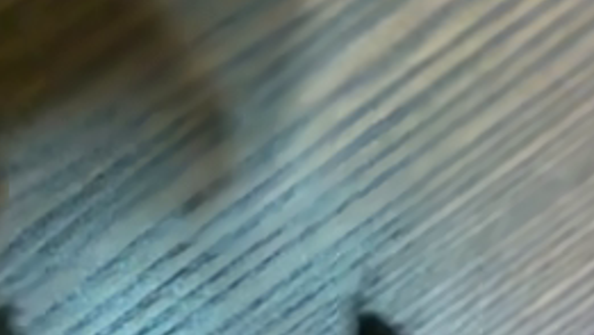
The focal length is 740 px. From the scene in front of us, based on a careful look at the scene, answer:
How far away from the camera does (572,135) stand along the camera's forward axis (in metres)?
0.141

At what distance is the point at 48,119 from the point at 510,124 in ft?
0.260

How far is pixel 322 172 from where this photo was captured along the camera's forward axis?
0.413 feet

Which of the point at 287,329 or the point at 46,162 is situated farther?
the point at 287,329

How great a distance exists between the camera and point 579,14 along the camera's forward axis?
0.132 metres

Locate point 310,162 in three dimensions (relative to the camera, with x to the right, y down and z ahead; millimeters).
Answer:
(2, -1, 125)

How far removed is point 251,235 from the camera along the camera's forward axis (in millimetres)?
126

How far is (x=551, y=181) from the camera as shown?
143 mm

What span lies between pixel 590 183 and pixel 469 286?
29mm

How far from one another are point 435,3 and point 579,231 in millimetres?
56

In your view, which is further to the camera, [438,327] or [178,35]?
[438,327]

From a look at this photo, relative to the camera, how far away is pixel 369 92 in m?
0.124

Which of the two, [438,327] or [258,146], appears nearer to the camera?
[258,146]

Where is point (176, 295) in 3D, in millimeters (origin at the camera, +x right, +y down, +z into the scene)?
(-20, 21, 125)

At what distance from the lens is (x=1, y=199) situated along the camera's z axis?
0.356ft

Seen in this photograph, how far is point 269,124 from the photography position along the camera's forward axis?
11.9 cm

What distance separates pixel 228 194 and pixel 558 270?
0.069 m

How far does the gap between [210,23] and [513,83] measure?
0.055 metres

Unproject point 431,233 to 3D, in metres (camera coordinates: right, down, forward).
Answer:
(0.023, 0.011, 0.138)

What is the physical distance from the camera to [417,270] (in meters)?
0.140
